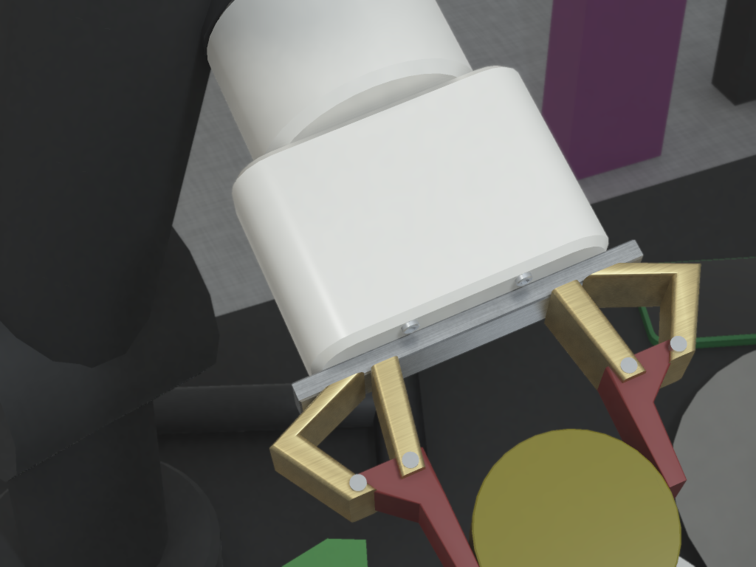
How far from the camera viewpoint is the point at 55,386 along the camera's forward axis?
2.052 feet

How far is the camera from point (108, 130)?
0.50 m

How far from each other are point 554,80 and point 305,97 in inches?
66.76

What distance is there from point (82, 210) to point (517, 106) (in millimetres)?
163

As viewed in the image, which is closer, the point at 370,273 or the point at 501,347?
the point at 370,273

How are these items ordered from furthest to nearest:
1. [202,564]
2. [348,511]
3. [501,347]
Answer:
1. [501,347]
2. [202,564]
3. [348,511]

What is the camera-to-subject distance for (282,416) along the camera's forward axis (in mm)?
851

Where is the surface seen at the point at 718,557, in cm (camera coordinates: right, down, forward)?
(16.6, 13.4, 78.4)

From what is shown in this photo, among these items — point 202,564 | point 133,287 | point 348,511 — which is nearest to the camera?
point 348,511

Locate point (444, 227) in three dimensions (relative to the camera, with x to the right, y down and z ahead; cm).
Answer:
(1.8, -1.5, 43.9)

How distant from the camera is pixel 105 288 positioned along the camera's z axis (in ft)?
1.91

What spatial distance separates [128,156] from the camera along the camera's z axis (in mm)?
514

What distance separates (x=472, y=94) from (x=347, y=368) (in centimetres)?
8.6

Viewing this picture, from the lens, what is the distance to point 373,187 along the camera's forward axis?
444mm

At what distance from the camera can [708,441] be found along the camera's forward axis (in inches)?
33.22

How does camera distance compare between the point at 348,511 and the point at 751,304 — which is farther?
the point at 751,304

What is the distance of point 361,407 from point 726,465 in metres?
0.19

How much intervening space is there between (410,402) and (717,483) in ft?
0.54

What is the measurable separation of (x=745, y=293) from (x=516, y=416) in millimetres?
168

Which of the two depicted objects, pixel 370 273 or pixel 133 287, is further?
pixel 133 287

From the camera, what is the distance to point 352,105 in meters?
0.45

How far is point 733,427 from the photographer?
85.6 cm

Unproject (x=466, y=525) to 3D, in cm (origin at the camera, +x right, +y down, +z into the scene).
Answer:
(4.5, 12.4, 82.1)
